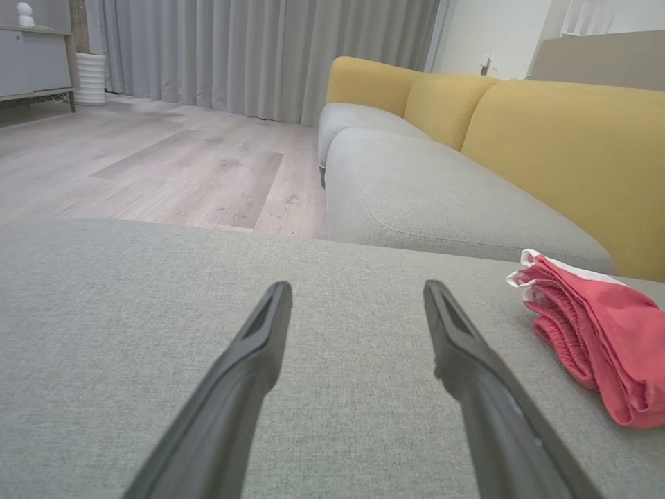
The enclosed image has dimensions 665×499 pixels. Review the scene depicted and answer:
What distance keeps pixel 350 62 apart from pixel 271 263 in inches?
105.40

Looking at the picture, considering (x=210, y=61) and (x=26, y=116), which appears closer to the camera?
(x=26, y=116)

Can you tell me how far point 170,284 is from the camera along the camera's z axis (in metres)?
0.29

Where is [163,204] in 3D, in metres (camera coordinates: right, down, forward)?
(-0.633, -0.167, 1.319)

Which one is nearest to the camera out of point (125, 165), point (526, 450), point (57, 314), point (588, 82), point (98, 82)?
point (526, 450)

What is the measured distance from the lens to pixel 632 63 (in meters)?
1.04

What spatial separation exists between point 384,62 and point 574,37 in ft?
7.28

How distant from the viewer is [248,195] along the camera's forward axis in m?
1.54

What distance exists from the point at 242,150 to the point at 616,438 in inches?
88.76

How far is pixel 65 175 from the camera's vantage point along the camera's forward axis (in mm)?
1423

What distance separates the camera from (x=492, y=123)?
52.62 inches

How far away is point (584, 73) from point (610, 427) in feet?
5.04

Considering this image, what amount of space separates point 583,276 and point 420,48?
3.60m

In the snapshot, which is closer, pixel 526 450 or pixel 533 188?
pixel 526 450

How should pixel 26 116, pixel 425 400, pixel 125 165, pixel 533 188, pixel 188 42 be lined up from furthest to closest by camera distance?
pixel 188 42
pixel 26 116
pixel 125 165
pixel 533 188
pixel 425 400

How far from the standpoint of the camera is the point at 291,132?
3.03m

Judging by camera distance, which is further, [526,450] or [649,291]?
[649,291]

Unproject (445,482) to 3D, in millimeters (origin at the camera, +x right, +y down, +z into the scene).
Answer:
(60, 123, 168)

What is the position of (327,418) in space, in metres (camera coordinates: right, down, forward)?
(-0.003, 0.099, 0.194)

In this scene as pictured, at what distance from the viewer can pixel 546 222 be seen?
70.4cm

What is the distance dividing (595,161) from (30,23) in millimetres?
3108

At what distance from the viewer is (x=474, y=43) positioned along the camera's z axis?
230.5 centimetres

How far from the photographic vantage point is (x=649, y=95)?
749mm
